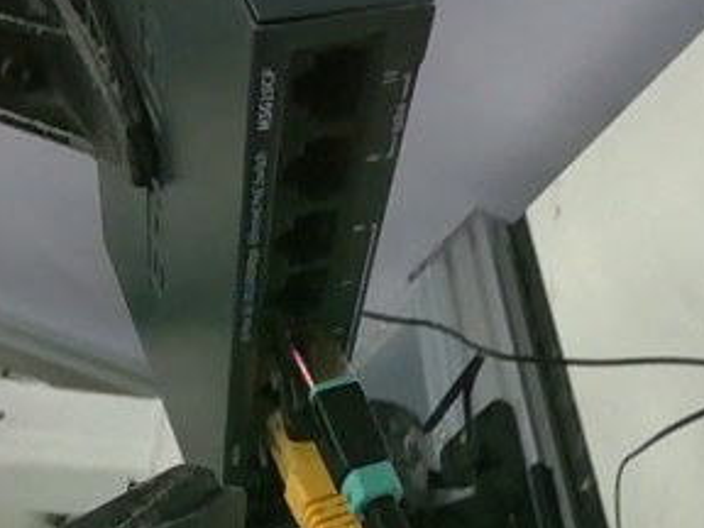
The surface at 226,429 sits 8 inches from the camera.
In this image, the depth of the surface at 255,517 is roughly 10 inches.
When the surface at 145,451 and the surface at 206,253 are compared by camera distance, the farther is the surface at 145,451.
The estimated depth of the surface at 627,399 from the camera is 24 inches.
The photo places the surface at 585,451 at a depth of 25 inches.
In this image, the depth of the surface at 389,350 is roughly 34 inches.
